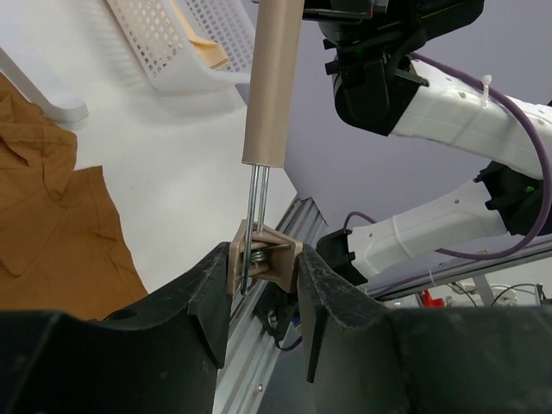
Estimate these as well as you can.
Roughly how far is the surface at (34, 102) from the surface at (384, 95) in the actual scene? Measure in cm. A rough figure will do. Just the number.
32
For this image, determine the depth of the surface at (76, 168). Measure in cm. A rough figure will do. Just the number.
34
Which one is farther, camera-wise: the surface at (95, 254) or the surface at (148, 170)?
surface at (148, 170)
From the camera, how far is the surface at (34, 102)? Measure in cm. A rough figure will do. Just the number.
32
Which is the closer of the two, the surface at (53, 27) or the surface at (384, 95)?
surface at (384, 95)
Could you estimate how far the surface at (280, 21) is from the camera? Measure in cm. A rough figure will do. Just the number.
12
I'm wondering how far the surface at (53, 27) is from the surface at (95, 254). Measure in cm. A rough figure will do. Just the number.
27
